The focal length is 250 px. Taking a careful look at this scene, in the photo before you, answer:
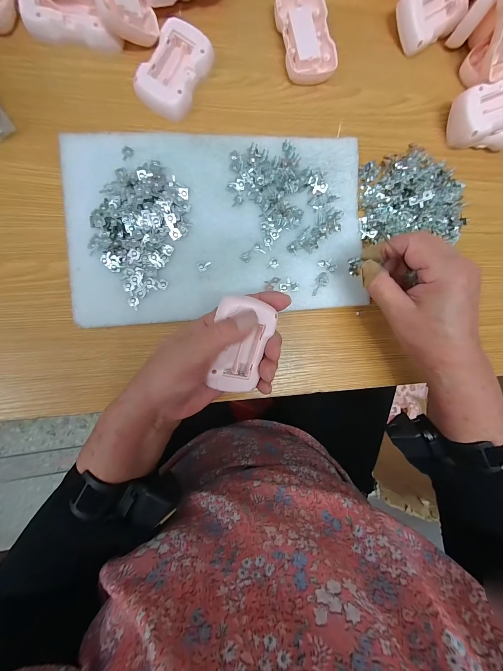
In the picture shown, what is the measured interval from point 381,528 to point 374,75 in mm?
479

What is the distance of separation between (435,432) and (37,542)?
416 mm

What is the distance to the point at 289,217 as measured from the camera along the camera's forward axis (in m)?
0.272

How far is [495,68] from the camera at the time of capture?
0.296 m

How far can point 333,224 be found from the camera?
281 millimetres

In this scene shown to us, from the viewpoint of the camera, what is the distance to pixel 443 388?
0.226m

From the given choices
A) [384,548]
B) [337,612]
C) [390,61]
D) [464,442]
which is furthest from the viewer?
[390,61]

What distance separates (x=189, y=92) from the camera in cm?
25.7

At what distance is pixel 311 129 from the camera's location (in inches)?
11.40

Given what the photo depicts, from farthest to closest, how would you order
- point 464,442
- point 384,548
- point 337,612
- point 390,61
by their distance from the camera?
1. point 390,61
2. point 464,442
3. point 384,548
4. point 337,612

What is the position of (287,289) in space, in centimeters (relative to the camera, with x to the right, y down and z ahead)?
(3.9, -5.0, 27.4)

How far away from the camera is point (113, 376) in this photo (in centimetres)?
26.1

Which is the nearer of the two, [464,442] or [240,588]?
[240,588]

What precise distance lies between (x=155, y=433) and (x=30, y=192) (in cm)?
26.8

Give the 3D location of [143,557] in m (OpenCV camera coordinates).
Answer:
(-0.092, 0.188, 0.214)

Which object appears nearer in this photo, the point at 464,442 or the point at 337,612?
the point at 337,612

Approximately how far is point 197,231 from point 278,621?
31.9cm

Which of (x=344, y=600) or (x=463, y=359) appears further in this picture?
(x=463, y=359)

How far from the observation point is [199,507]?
261 mm

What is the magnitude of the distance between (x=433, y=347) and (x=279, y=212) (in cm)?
19.7

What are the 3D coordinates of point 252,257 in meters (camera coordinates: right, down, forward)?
(0.001, -0.083, 0.268)

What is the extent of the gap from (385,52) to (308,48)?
10.4cm

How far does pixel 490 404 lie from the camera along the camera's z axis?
8.72 inches
